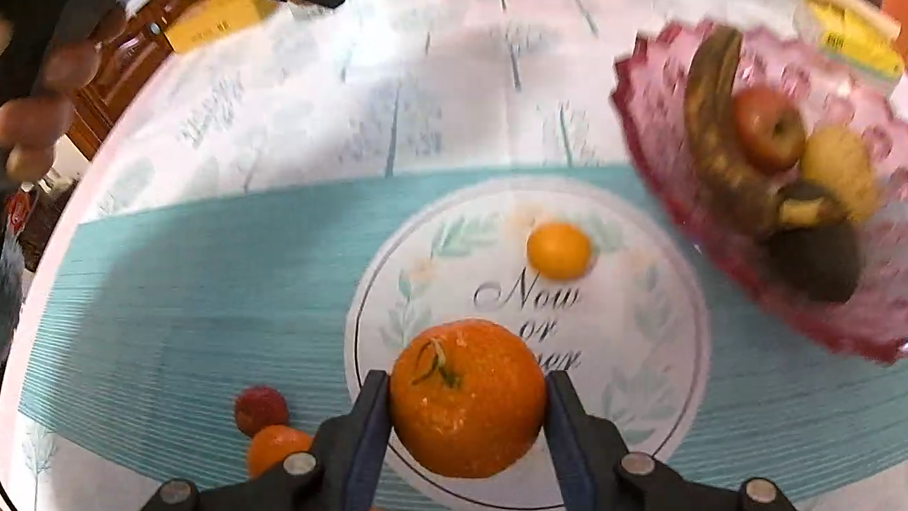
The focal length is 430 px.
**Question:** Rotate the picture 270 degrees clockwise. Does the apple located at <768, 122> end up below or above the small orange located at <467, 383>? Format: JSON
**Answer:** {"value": "above"}

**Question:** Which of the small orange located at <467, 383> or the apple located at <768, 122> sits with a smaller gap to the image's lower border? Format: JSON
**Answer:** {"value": "the small orange"}

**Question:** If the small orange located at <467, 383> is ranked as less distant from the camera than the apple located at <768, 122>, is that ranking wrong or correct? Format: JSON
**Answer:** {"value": "correct"}

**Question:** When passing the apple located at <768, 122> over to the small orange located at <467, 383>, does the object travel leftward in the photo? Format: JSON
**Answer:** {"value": "yes"}

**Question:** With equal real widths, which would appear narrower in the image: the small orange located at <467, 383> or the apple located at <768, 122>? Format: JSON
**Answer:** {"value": "the apple"}

